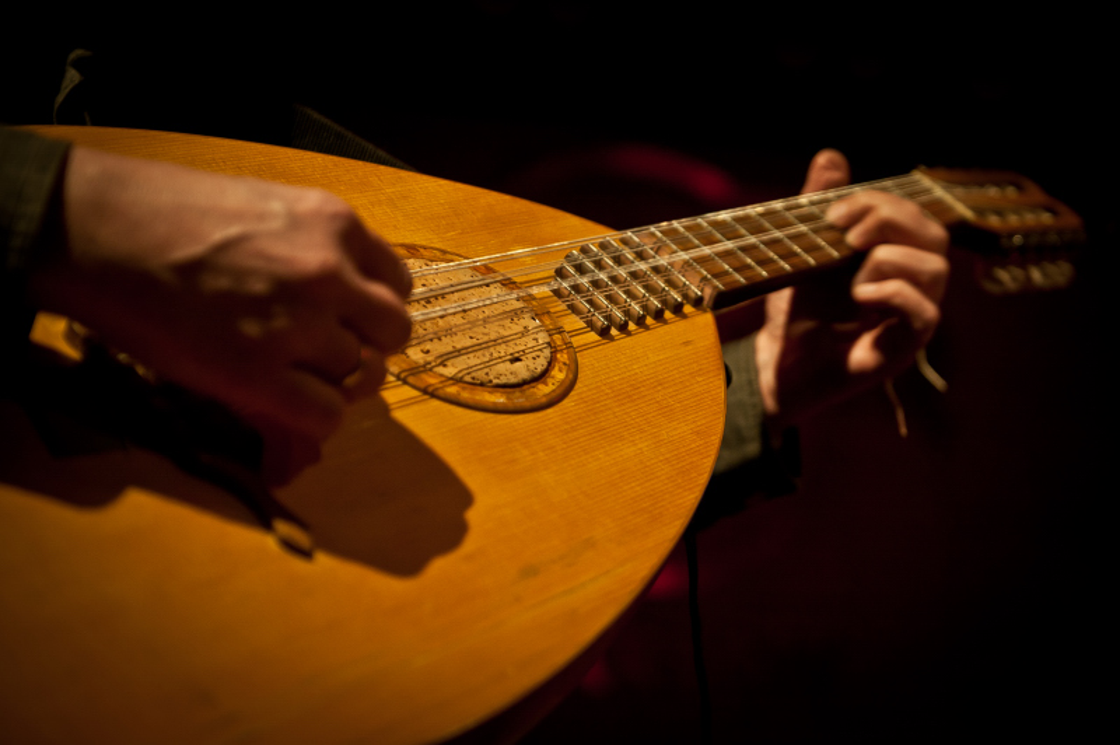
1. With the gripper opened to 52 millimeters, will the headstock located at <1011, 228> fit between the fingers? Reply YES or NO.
NO.
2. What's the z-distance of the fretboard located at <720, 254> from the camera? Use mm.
429
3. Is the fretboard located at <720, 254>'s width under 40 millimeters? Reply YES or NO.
NO.
